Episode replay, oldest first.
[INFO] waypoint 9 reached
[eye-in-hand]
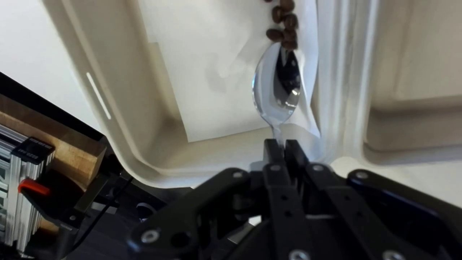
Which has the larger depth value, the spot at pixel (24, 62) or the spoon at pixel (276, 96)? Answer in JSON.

{"result": "spot at pixel (24, 62)"}

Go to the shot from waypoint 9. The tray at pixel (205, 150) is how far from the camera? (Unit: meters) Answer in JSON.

{"result_m": 0.223}

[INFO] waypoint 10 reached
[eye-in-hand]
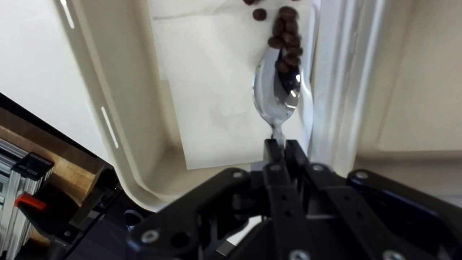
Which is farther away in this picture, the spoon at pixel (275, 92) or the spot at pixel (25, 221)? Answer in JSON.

{"result": "spot at pixel (25, 221)"}

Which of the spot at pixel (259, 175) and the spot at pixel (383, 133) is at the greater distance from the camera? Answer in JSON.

{"result": "spot at pixel (383, 133)"}

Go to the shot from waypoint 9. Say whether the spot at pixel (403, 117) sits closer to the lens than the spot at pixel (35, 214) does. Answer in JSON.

{"result": true}

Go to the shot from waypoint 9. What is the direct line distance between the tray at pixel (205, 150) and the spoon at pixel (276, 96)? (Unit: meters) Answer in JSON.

{"result_m": 0.079}

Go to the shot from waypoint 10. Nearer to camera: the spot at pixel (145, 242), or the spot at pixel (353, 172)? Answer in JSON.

{"result": "spot at pixel (145, 242)"}

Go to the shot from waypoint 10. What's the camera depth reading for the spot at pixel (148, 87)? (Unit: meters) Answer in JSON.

{"result_m": 0.208}

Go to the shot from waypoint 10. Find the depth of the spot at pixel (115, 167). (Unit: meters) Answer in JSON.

{"result_m": 0.209}

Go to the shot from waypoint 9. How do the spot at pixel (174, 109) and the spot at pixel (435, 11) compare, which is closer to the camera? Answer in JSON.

{"result": "spot at pixel (435, 11)"}

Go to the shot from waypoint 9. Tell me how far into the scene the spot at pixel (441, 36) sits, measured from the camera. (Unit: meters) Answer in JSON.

{"result_m": 0.172}

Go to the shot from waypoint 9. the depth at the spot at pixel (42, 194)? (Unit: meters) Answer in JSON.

{"result_m": 0.388}

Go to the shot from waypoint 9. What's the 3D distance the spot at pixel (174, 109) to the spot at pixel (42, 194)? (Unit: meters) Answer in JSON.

{"result_m": 0.303}

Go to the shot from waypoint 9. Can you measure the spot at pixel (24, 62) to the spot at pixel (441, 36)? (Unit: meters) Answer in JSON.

{"result_m": 0.308}

